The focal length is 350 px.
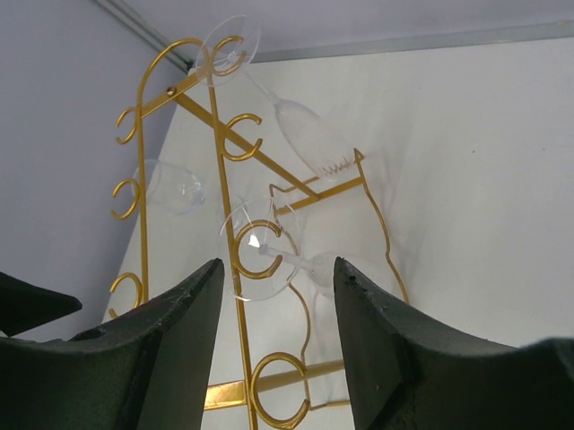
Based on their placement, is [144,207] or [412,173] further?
[412,173]

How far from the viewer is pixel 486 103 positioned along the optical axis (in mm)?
476

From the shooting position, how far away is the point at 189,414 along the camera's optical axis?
95mm

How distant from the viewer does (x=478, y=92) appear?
1.595ft

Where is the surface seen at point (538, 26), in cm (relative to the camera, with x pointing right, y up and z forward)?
(33.7, 25.7, 46.5)

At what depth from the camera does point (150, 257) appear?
0.75 meters

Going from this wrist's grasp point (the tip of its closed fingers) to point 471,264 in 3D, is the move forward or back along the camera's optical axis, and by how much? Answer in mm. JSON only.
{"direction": "forward", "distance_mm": 287}

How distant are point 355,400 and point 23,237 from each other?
79.2 centimetres

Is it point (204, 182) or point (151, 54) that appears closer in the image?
point (204, 182)

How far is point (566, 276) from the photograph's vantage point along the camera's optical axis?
38.5cm

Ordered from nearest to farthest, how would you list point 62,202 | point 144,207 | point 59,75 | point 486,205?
1. point 144,207
2. point 486,205
3. point 59,75
4. point 62,202

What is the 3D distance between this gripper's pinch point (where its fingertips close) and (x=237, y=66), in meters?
0.17

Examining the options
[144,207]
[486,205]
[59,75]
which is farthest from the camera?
[59,75]

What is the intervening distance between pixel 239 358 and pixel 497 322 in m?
0.38

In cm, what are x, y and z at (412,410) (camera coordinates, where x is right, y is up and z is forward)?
(2.3, -3.5, 6.4)

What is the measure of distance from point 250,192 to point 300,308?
0.768 ft

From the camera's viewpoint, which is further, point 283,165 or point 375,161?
point 283,165

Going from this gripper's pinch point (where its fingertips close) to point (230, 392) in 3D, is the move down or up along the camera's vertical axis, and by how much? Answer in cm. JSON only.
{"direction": "down", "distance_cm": 7.4}

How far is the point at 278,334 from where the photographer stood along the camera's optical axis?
549mm

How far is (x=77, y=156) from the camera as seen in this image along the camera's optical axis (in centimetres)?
73.5

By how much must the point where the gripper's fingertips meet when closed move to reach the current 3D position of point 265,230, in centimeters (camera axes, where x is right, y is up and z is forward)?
(-0.9, 1.3, 5.9)

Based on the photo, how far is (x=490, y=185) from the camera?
44.8cm

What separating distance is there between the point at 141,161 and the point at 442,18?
0.48 m

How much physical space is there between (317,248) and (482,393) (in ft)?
1.66

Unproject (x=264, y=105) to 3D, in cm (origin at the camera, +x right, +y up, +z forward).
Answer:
(-4.5, 22.3, 69.2)

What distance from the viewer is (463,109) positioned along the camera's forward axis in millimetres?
490

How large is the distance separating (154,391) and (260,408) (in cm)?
12.8
